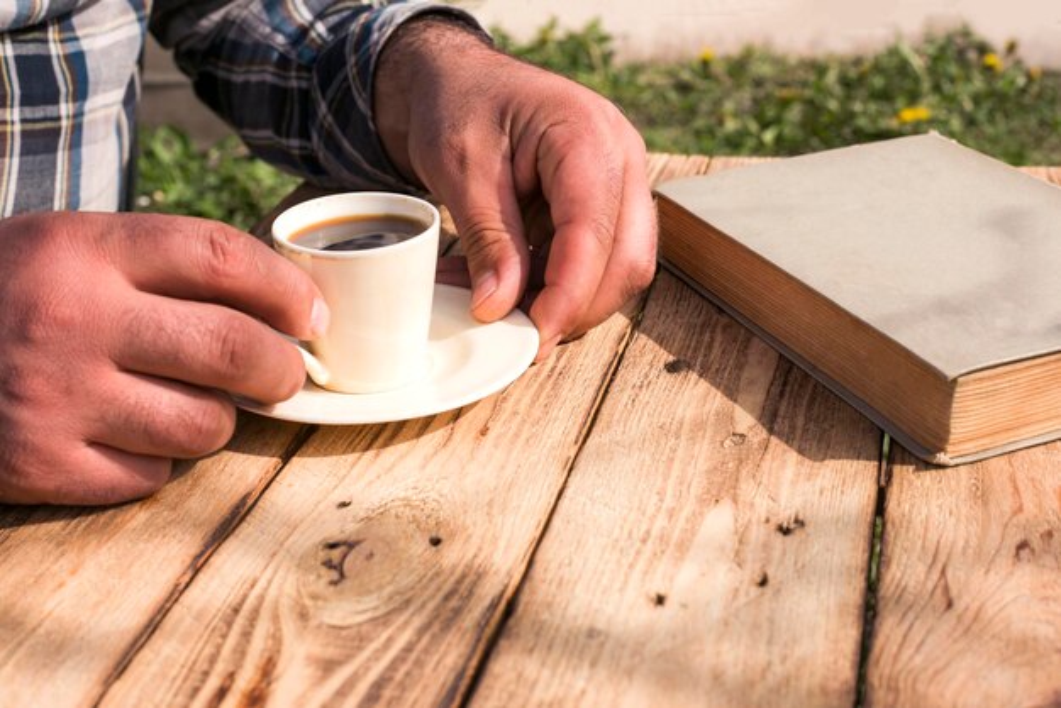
the white saucer tip-to-tip length:
10.8 cm
sensor-to-white saucer distance:
67.7 cm
